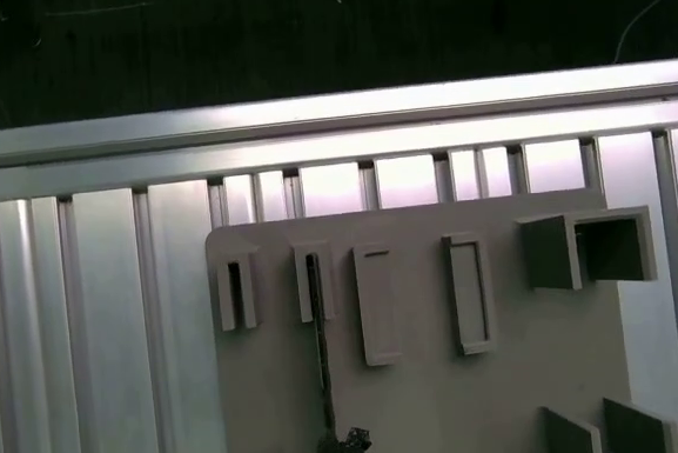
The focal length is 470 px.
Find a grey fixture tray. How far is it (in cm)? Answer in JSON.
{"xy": [451, 354], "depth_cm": 23.6}
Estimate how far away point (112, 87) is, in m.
1.05
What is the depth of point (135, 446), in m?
0.24
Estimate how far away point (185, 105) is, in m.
1.05
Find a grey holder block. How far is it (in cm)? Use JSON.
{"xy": [608, 237], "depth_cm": 21.9}
